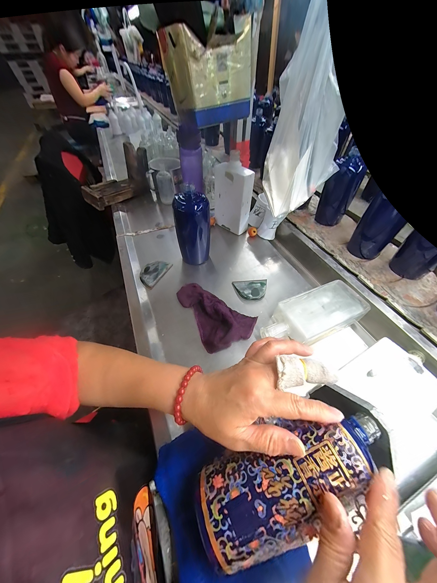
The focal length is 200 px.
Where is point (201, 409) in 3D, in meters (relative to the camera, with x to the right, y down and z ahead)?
(-0.016, 0.116, 0.196)

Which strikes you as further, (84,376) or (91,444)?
(84,376)

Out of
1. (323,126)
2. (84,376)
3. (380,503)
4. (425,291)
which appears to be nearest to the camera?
(380,503)

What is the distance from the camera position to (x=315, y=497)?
0.533ft

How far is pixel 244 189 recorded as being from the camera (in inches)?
20.20

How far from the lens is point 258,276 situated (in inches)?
20.02

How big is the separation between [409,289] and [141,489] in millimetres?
619

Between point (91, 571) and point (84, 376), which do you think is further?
point (84, 376)

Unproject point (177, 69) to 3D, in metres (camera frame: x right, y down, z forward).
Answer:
(-0.078, -0.424, 0.377)

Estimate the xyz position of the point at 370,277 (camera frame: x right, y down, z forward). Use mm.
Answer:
(357, -34, 465)

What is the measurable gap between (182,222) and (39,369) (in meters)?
0.37

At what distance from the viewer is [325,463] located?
0.17 m

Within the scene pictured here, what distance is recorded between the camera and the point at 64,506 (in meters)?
0.16

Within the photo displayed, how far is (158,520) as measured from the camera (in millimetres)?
230

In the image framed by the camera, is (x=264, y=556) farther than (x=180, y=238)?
No

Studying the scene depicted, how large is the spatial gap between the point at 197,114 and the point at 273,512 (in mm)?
600

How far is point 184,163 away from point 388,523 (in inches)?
31.39

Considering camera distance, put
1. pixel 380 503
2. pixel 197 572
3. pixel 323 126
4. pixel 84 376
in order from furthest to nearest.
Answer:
pixel 323 126 → pixel 84 376 → pixel 197 572 → pixel 380 503

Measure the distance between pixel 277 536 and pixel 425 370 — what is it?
333 mm

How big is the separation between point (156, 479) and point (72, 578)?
99 millimetres

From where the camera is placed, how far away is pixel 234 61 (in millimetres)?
380

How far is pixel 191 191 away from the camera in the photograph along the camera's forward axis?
1.345 feet

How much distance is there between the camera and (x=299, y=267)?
573mm
